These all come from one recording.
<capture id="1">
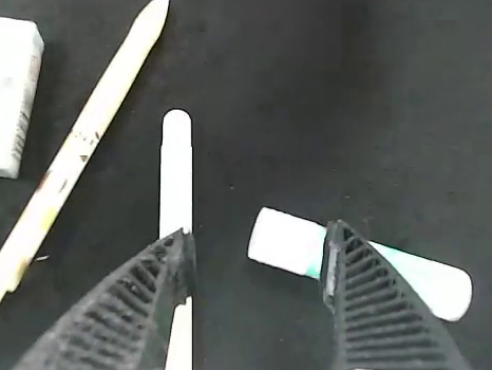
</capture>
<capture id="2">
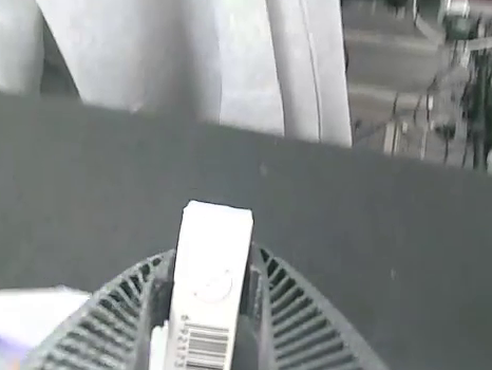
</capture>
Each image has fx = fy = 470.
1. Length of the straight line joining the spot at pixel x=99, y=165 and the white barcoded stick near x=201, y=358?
31.7 centimetres or so.
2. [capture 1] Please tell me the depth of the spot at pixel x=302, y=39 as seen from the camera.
Close to 22.5 centimetres.
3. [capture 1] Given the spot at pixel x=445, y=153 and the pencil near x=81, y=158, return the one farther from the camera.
My answer is the spot at pixel x=445, y=153.
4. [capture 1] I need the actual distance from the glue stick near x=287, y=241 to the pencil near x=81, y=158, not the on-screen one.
Roughly 8.6 centimetres.
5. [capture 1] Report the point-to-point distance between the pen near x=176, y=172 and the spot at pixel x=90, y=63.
Straight line: 6.4 centimetres.
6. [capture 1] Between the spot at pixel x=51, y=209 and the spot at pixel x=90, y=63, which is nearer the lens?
The spot at pixel x=51, y=209, by the look of it.
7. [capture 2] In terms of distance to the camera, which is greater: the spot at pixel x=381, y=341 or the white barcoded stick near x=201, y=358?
The more distant is the spot at pixel x=381, y=341.
